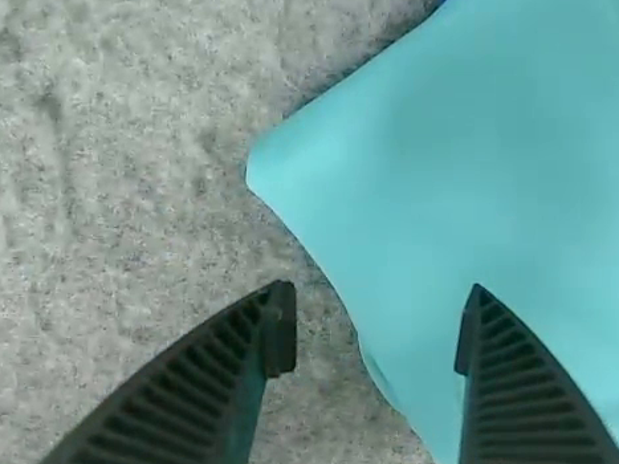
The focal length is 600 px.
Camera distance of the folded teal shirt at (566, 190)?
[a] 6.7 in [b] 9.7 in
a
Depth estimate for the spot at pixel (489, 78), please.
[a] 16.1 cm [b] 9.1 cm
a
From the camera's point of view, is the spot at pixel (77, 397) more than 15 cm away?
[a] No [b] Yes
b
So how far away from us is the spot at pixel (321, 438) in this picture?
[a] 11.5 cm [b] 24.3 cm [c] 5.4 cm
b
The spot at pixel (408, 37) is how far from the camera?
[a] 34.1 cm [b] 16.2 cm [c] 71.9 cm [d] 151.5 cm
b
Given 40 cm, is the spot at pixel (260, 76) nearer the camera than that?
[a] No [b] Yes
b
